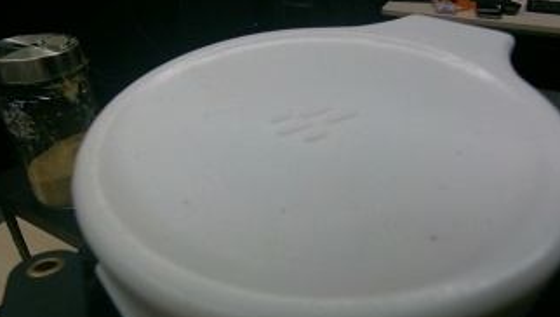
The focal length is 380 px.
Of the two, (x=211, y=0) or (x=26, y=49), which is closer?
(x=26, y=49)

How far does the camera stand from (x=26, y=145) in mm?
244

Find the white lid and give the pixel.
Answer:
(331, 169)

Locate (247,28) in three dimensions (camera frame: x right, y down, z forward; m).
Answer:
(-0.162, -0.647, 1.888)

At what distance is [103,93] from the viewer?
1555mm

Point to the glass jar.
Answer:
(39,114)

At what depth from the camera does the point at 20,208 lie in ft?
0.870

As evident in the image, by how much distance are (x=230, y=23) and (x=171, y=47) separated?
0.314 m

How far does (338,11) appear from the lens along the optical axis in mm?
1626

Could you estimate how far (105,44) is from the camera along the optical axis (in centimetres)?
149.9

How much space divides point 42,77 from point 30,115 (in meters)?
0.027

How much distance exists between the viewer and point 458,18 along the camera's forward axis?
4.357 ft

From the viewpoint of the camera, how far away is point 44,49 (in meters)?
0.239

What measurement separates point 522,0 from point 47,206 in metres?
1.790

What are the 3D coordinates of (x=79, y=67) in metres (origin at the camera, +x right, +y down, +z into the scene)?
(-0.137, -0.062, 0.252)

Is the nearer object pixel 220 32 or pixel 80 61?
pixel 80 61

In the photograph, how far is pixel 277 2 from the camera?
165.2 centimetres

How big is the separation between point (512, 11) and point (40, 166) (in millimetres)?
1589

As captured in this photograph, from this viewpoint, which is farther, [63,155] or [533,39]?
[533,39]
